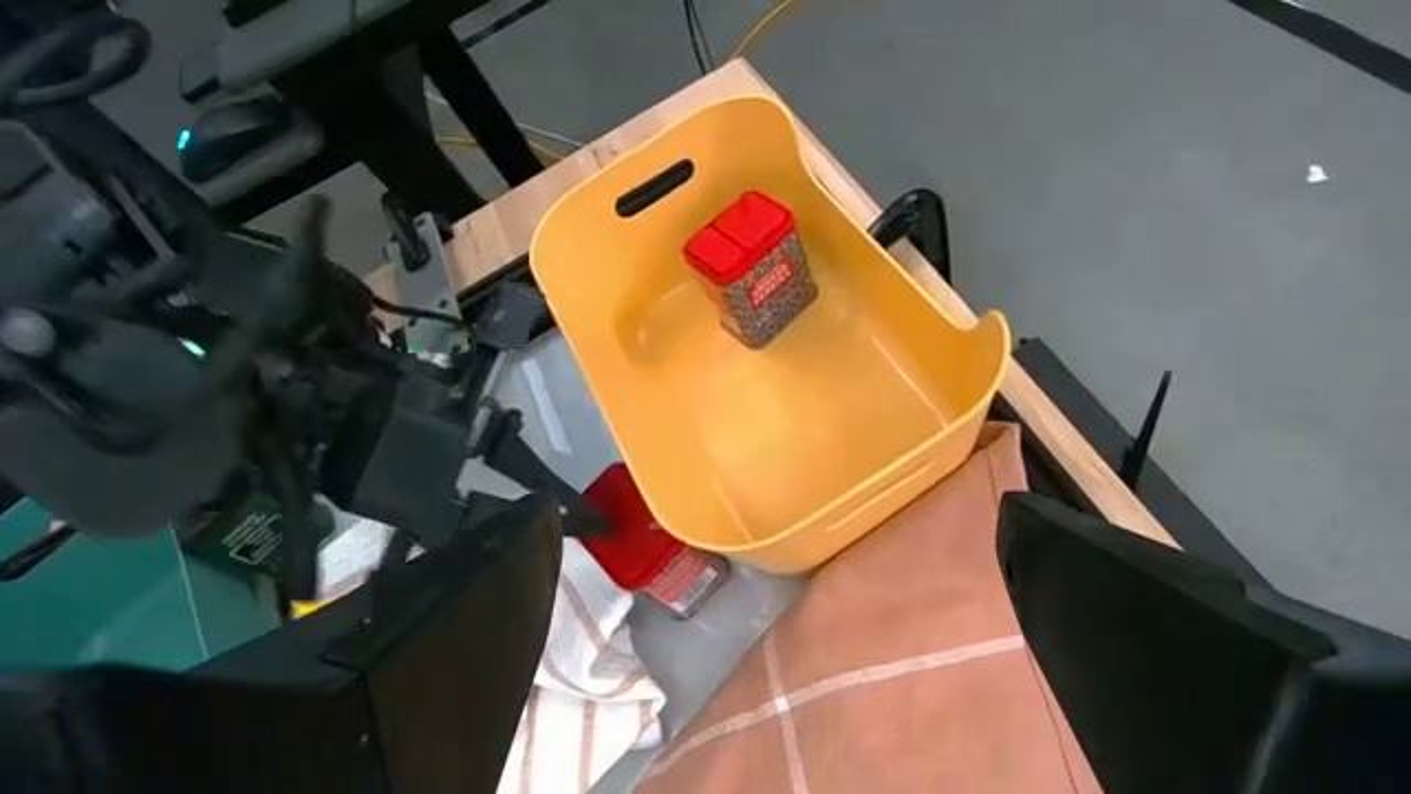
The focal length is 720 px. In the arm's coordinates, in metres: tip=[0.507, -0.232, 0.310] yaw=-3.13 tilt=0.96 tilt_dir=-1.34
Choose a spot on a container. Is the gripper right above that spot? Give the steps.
Container: pixel (651, 552)
Going straight down, the gripper lands at: (917, 741)
Offset right in the picture ≈ -0.117 m
Offset up in the picture ≈ 0.088 m
Picture right, in the arm's axes = (cos(yaw), sin(yaw)) = (cos(-3.13), sin(-3.13)) = (-1.000, -0.012)
Picture up, in the arm's axes = (-sin(yaw), cos(yaw)) = (0.012, -1.000)
Move = offset right × picture right + offset up × picture up = -0.117 × (-1.000, -0.012) + 0.088 × (0.012, -1.000) = (0.118, -0.087) m
Goal = tip + move = (0.507, -0.232) + (0.118, -0.087) = (0.625, -0.319) m
Length of the move = √(0.118² + (-0.087)²) = 0.147 m
Lined up (within 0.02 m)? 0.147 ≥ 0.02, so no
